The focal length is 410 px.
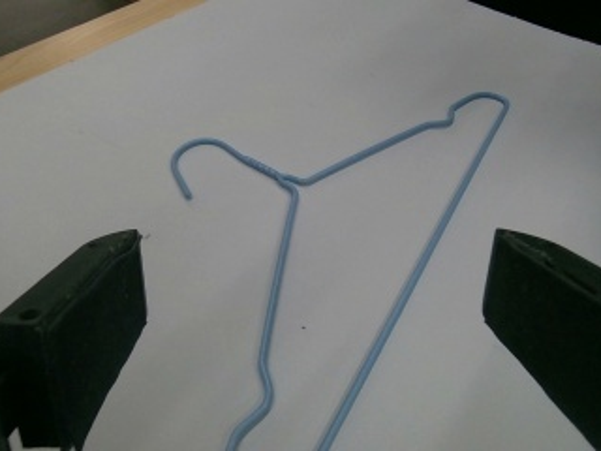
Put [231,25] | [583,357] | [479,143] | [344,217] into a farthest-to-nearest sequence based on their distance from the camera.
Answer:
1. [231,25]
2. [479,143]
3. [344,217]
4. [583,357]

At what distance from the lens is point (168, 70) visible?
0.380 m

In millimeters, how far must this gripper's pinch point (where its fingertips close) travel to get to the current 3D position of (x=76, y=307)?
63

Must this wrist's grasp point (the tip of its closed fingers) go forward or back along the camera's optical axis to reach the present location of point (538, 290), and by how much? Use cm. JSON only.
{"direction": "back", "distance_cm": 3.3}

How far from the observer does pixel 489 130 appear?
35.7 centimetres

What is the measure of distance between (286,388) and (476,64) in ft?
1.201

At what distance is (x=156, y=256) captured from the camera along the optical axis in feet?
0.844

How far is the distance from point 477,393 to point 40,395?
220 millimetres

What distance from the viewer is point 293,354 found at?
0.746ft

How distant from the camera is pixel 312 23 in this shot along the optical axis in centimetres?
44.9

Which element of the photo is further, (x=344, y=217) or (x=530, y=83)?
(x=530, y=83)

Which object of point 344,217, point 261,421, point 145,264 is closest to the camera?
point 261,421

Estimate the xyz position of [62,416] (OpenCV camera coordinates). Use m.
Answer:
(-0.038, 0.030, 0.062)

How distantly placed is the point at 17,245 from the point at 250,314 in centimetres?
16.2

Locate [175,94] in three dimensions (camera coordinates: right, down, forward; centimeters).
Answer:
(-11.2, -11.7, 35.8)

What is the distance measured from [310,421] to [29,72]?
408 millimetres

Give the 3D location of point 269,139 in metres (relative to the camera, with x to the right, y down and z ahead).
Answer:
(-0.026, -0.069, 0.331)

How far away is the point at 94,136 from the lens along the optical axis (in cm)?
31.9

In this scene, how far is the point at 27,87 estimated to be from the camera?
0.351 metres

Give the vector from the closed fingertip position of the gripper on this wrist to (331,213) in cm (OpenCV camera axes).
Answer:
(2.0, -1.6, 17.6)

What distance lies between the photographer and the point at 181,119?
0.339m

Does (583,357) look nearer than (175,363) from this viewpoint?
Yes

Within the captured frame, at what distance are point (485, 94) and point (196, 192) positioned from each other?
281mm

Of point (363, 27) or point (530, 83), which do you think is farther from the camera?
point (363, 27)

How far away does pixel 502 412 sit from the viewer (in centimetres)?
21.8

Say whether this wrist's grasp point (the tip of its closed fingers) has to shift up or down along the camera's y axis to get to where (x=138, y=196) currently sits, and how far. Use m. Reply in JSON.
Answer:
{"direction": "up", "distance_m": 0.028}

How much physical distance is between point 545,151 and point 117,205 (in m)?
0.338
